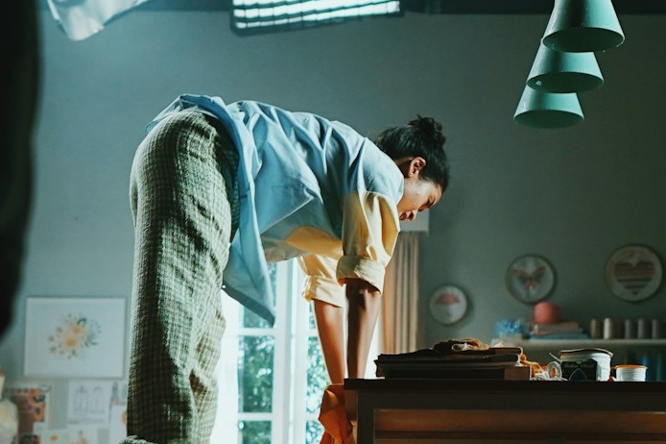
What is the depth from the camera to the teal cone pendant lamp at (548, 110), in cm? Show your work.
Opposite edges: (516, 106), (583, 117)
Actual size across the view ≈ 23.2 cm
Size in pixels = √((583 − 516)² + (117 − 106)²) = 68 px
Focal length ≈ 1450 px
Depth = focal length × actual size ÷ size in pixels = 1450 × 23.2 ÷ 68 = 494.7 cm
